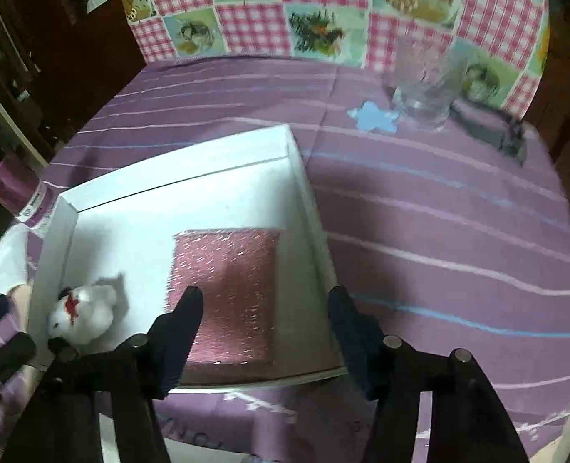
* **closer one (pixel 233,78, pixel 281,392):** pixel 281,392
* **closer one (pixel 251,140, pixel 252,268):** pixel 252,268
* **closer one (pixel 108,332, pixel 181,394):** pixel 181,394
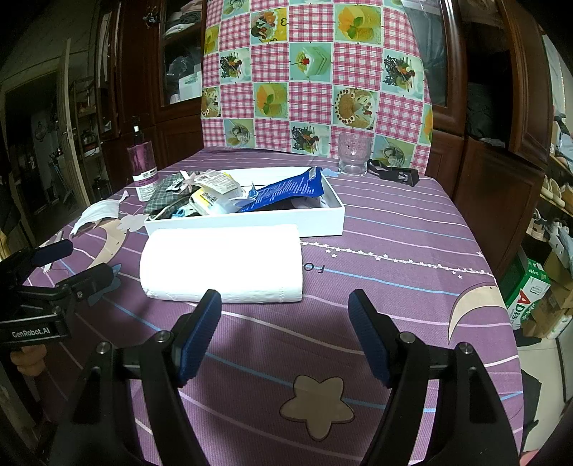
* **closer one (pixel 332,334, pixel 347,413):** pixel 347,413
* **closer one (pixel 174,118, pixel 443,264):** pixel 443,264
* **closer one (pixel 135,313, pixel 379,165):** pixel 135,313
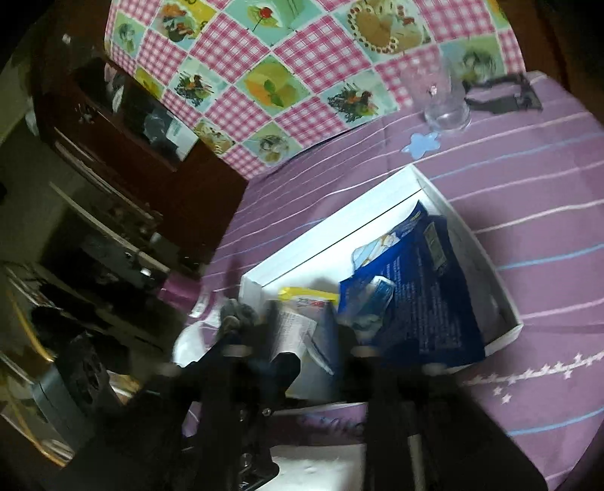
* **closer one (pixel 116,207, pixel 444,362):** pixel 444,362
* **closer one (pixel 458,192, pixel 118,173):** pixel 458,192
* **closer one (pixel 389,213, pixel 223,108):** pixel 389,213
